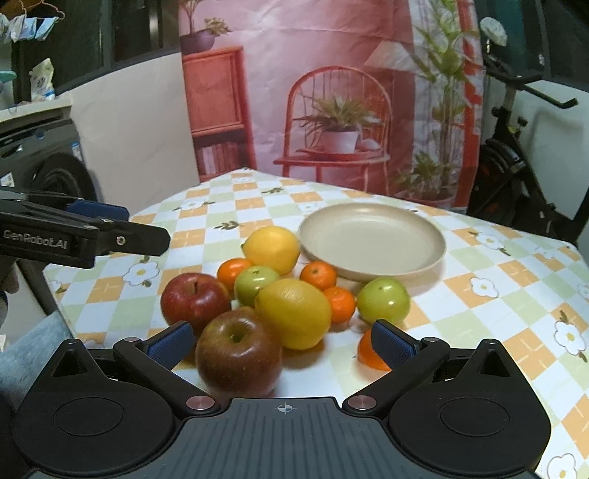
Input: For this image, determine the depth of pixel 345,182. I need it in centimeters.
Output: The depth is 103.3 centimeters.
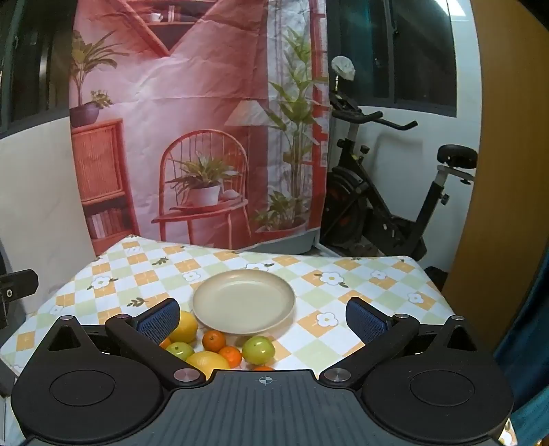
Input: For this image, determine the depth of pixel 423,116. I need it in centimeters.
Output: The depth is 112.1 centimeters.
